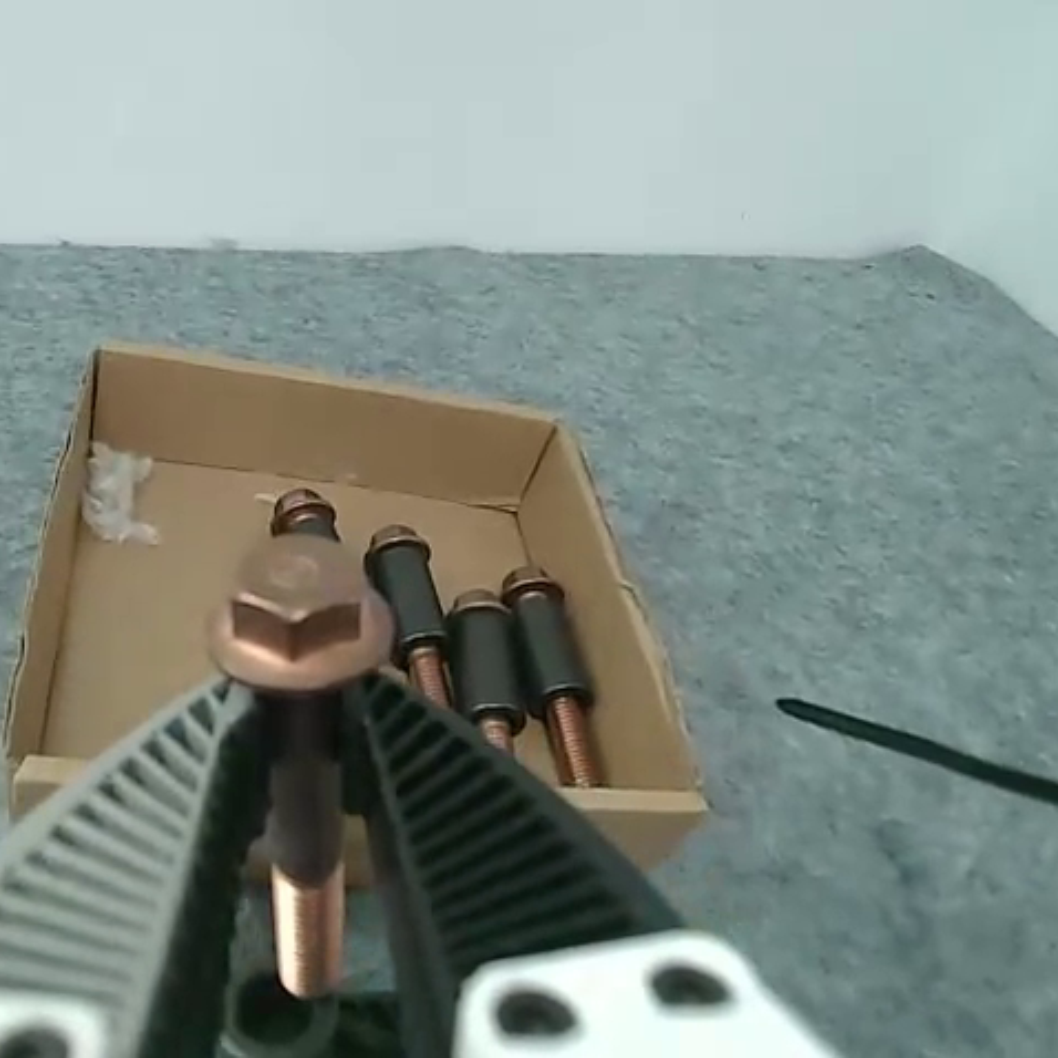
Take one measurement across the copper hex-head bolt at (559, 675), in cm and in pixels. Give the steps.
Real size ≈ 1.6 cm
Endpoints: (530, 683), (584, 670)
Size in pixels = √((584 - 530)² + (683 - 670)²) = 56 px
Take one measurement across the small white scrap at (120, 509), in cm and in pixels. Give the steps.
Real size ≈ 2.7 cm
Endpoints: (120, 452), (120, 541)
Size in pixels = 541 - 452 = 89 px
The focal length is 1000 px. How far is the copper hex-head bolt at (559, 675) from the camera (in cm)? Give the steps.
Distance from the camera = focal length · real size / size in pixels = 1000 · 1.6 / 56 = 28.6 cm
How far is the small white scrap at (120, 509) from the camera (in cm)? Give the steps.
Distance from the camera = focal length · real size / size in pixels = 1000 · 2.7 / 89 = 30.3 cm
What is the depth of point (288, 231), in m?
0.479
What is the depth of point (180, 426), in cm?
31.9
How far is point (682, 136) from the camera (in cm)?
53.5
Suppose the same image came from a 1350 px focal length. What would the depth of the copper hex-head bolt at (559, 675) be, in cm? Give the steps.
Distance from the camera = focal length · real size / size in pixels = 1350 · 1.6 / 56 = 38.6 cm
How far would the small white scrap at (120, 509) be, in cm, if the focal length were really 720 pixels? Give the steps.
Distance from the camera = focal length · real size / size in pixels = 720 · 2.7 / 89 = 21.8 cm
